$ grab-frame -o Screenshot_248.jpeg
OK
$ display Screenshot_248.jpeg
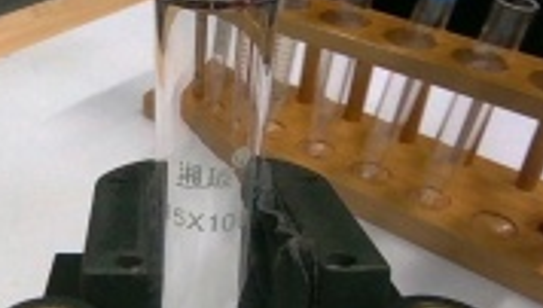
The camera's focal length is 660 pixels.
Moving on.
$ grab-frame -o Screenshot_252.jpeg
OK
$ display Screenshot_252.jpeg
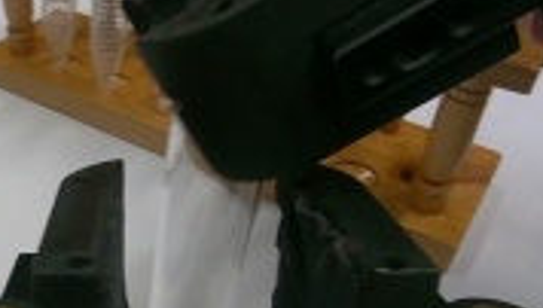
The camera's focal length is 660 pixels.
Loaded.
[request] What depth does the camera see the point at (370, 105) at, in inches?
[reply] The depth at the point at (370, 105) is 3.9 inches.
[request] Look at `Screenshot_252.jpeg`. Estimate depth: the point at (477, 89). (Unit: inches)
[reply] The z-distance from the camera to the point at (477, 89) is 9.0 inches.
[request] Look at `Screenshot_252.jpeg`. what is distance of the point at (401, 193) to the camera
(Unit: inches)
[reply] The z-distance from the camera to the point at (401, 193) is 10.7 inches.
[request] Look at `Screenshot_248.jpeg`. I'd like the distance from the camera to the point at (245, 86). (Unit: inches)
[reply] The z-distance from the camera to the point at (245, 86) is 2.8 inches.
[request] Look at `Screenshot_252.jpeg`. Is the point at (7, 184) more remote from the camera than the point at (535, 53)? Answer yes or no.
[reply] yes
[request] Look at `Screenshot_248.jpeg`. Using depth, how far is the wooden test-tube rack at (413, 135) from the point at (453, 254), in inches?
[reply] The estimated distance from the point at (453, 254) to the wooden test-tube rack at (413, 135) is 3.0 inches.
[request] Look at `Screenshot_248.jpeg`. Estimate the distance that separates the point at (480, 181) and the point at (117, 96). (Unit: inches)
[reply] Between the point at (480, 181) and the point at (117, 96), the distance is 8.2 inches.
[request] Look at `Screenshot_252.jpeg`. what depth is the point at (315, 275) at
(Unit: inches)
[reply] The depth of the point at (315, 275) is 3.5 inches.
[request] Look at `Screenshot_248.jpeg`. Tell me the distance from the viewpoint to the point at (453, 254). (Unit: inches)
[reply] The z-distance from the camera to the point at (453, 254) is 12.3 inches.
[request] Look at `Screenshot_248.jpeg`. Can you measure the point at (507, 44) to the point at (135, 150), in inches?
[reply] The distance of the point at (507, 44) from the point at (135, 150) is about 7.2 inches.
